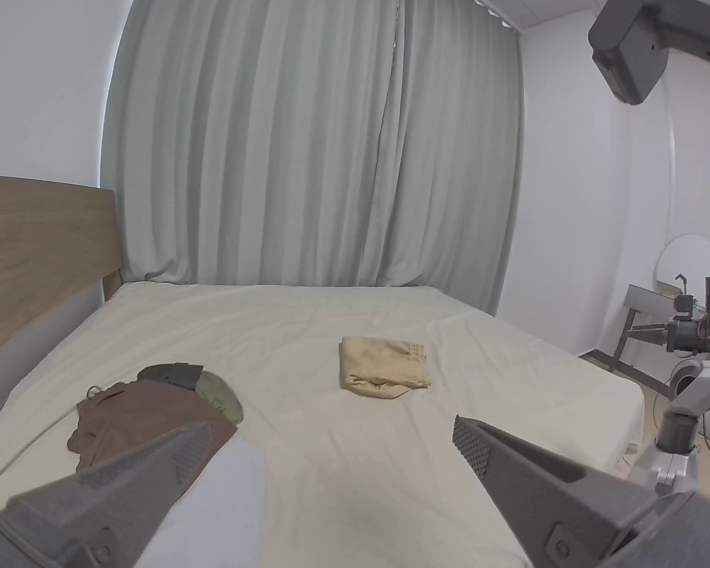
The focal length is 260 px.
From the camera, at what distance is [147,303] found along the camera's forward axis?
0.873 m

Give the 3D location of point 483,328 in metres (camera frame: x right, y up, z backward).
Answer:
(0.620, -0.210, -1.195)

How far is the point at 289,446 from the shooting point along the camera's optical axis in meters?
0.420

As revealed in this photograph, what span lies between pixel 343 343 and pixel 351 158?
1.114m

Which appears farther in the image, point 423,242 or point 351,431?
point 423,242

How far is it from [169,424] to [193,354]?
1.043 ft

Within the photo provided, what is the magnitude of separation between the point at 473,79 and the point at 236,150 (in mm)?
1783

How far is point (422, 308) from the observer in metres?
1.388

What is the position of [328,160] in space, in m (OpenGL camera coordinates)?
(-0.134, 0.687, -1.382)

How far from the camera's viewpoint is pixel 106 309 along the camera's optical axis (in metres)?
0.742

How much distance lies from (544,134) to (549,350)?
183.6cm

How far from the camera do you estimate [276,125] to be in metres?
1.233

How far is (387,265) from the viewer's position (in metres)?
1.768

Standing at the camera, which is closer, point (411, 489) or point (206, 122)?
point (411, 489)

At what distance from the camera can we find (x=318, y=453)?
1.363 feet

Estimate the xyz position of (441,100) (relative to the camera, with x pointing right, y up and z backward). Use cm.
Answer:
(60.9, 124.4, -155.3)

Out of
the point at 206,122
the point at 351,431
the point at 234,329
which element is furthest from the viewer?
the point at 206,122

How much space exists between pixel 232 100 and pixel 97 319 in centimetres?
118.8

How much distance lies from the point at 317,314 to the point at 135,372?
719 millimetres

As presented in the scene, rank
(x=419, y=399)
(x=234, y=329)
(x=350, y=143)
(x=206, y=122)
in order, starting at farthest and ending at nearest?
(x=350, y=143) → (x=206, y=122) → (x=234, y=329) → (x=419, y=399)

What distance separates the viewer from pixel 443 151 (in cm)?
165.5

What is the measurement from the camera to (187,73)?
0.918 m

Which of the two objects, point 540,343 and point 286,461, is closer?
point 286,461
